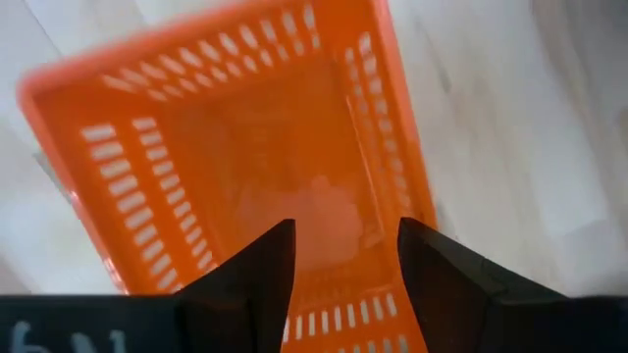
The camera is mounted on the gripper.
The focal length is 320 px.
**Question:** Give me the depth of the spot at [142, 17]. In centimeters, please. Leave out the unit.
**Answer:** 14.3

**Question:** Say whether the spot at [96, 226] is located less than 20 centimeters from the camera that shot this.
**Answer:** yep

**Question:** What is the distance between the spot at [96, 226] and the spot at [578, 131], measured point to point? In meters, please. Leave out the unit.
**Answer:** 0.211

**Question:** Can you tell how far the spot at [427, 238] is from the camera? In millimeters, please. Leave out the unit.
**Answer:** 86

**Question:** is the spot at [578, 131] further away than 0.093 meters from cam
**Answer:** yep

